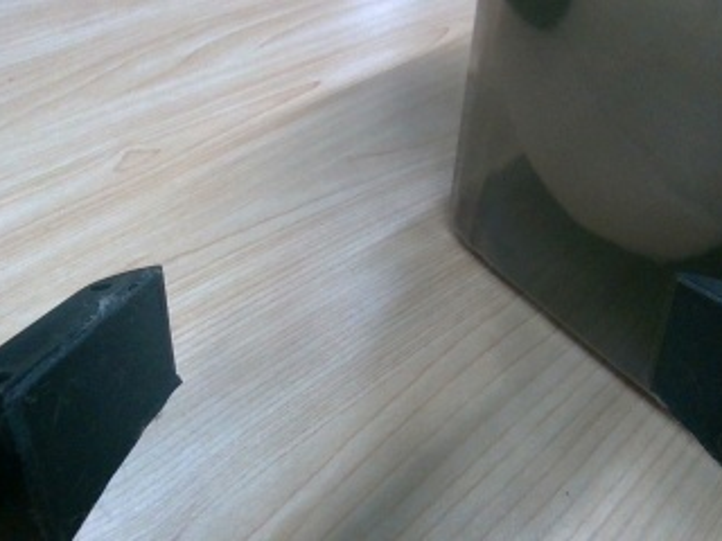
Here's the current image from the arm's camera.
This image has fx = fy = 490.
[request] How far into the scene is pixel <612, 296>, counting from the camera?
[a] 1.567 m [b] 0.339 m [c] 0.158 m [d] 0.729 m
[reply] [c] 0.158 m
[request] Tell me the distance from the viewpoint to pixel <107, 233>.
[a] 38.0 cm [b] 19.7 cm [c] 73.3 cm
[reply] [b] 19.7 cm
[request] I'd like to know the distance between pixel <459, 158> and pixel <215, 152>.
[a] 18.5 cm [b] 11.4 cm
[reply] [b] 11.4 cm
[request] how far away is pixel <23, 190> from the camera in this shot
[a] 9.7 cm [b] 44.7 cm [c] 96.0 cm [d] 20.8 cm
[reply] [d] 20.8 cm
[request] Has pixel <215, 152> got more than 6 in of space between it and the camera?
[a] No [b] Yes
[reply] [b] Yes
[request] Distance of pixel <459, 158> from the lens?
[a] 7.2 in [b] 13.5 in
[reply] [a] 7.2 in
